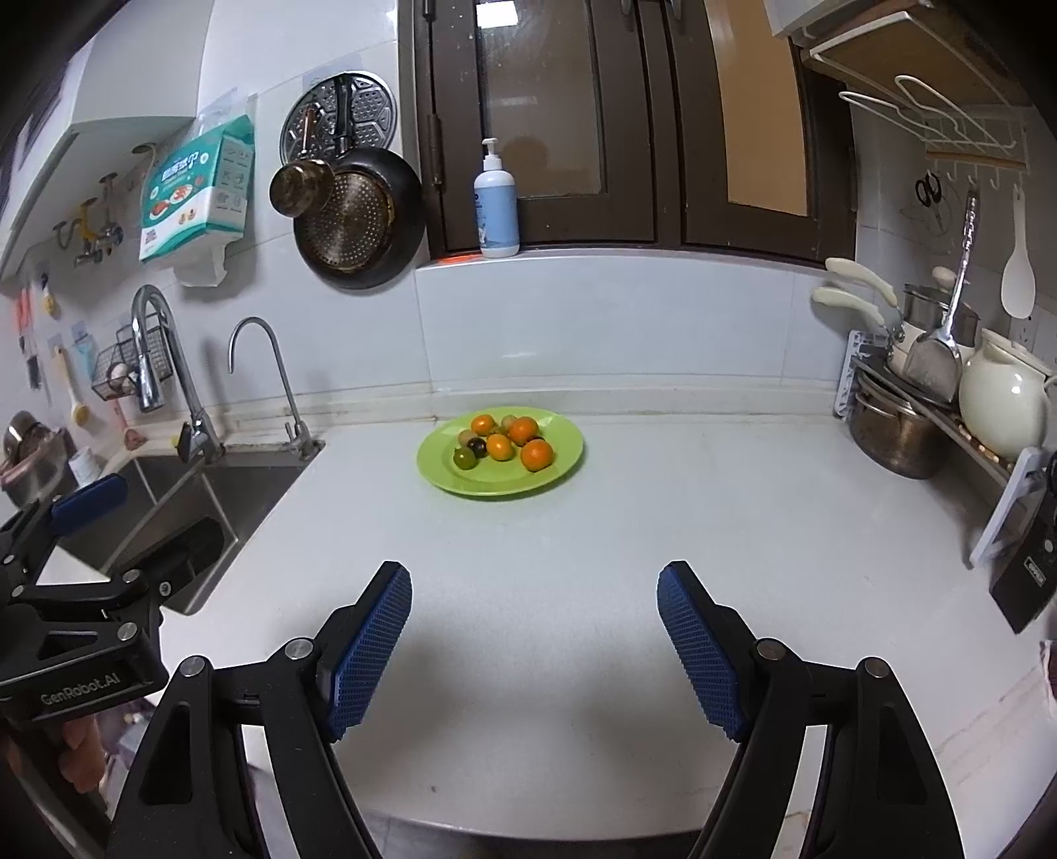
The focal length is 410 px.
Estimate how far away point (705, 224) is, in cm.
53.3
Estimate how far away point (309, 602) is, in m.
0.34
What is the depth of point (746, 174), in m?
0.48
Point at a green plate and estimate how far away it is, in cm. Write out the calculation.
Position in the image: (559, 468)
Edge pixels: (417, 466), (584, 439)
Span in the image = √((584 - 417)² + (466 - 439)²) = 169 px
Physical span ≈ 22.1 cm
Distance = focal length × physical span / span in the image = 410 × 22.1 / 169 = 53.6 cm
